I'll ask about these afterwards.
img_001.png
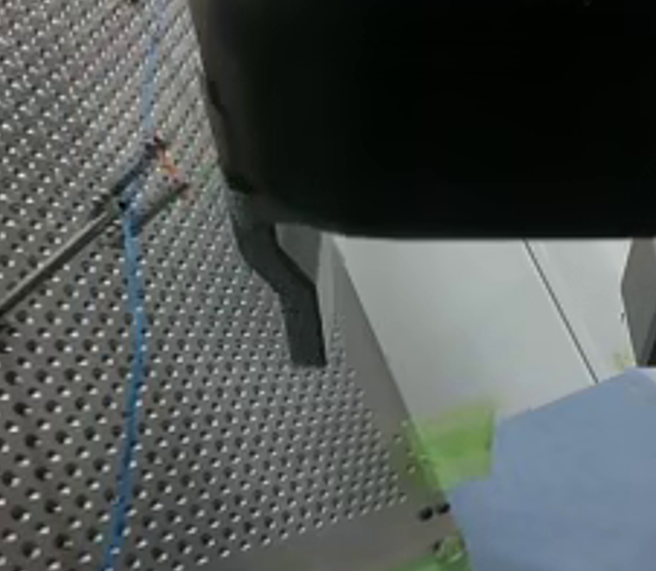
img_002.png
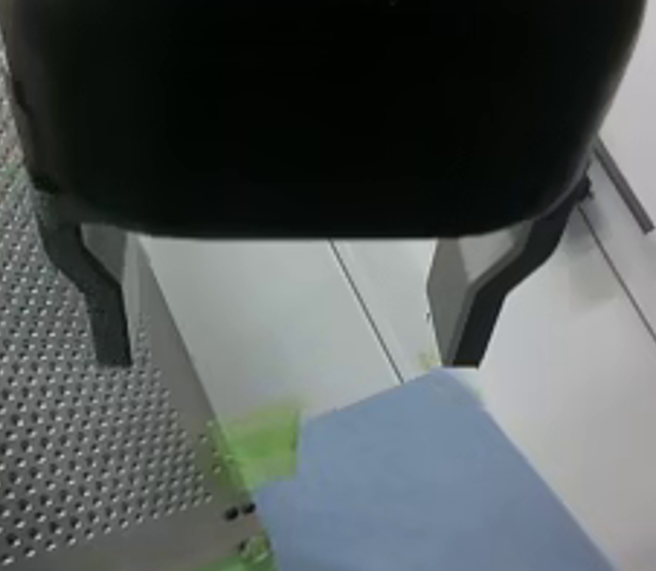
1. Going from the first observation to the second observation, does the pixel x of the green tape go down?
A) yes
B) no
A
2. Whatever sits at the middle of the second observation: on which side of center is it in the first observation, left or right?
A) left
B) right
B
